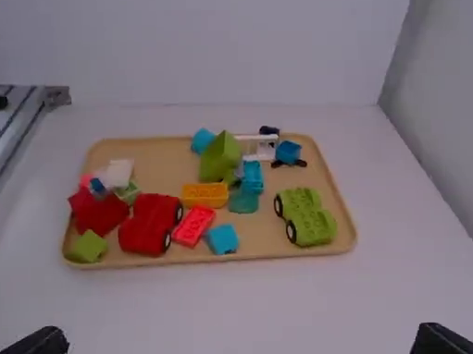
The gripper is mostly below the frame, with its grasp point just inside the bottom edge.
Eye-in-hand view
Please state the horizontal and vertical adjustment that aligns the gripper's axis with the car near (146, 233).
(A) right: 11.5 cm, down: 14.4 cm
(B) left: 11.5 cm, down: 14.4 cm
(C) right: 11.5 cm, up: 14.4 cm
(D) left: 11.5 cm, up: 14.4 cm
B
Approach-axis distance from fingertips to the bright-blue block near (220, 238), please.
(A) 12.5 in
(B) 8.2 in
A
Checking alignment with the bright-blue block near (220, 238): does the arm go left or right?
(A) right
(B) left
B
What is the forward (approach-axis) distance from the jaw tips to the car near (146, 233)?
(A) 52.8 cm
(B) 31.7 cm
B
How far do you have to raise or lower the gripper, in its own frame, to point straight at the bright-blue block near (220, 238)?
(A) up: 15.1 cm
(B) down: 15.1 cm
B
